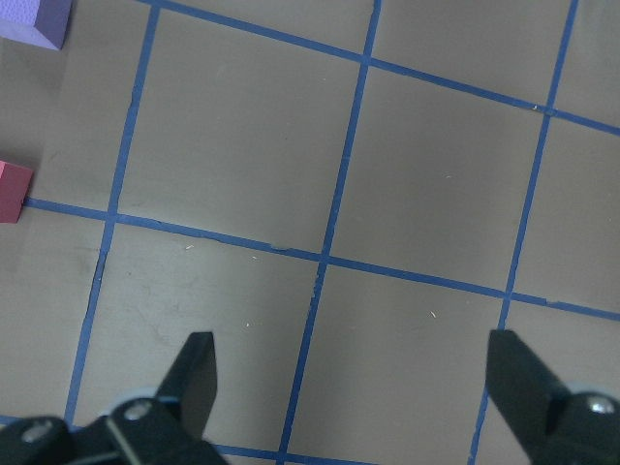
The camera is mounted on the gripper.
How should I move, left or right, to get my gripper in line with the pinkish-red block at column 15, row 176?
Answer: Left.
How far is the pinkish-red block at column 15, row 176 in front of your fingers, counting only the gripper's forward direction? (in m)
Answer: 0.291 m.
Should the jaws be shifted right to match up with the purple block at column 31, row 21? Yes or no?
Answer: No.
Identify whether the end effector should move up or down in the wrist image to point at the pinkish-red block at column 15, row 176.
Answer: Up.
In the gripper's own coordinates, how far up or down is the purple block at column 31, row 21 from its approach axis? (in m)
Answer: 0.176 m up.
